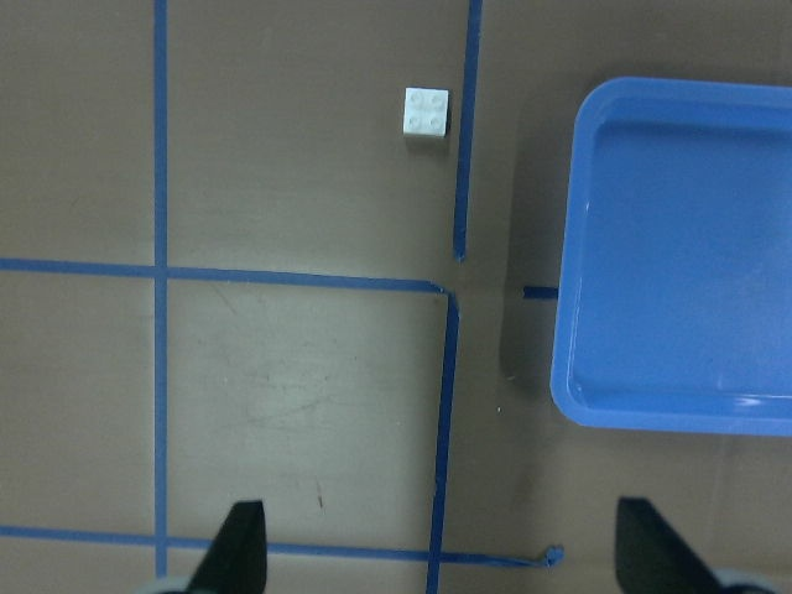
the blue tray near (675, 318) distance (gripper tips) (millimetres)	377
